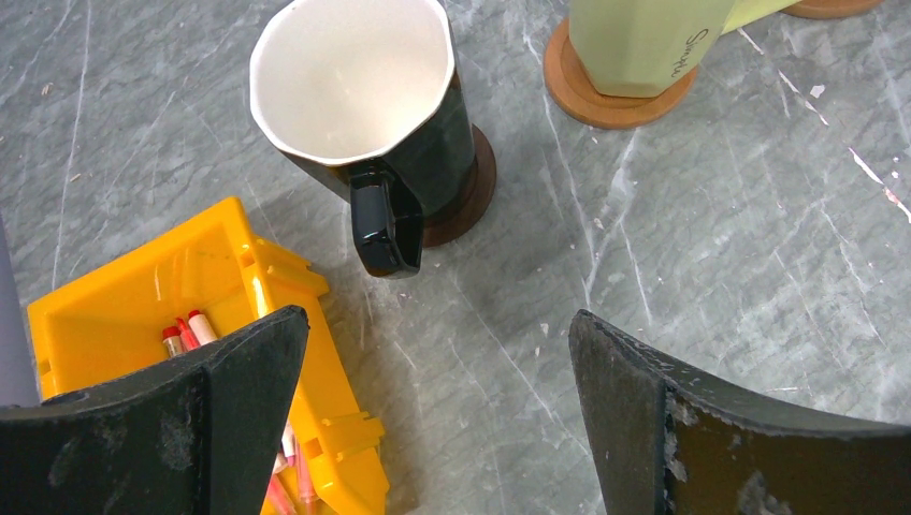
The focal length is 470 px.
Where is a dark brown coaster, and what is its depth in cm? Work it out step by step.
Position in the image: (444, 230)
Edge pixels: (442, 243), (490, 145)
Size in the image = sqrt((490 - 442)**2 + (243 - 145)**2) = 109 px
True size ~ 6.8 cm
Distance from the camera = focal length * true size / size in the image = 470 * 6.8 / 109 = 29.3 cm
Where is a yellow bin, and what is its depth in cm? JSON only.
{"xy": [210, 268], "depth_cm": 25.1}
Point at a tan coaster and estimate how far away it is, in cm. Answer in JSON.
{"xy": [605, 112], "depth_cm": 27.2}
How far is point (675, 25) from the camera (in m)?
0.199
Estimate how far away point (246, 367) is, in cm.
10.6
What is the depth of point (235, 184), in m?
0.315
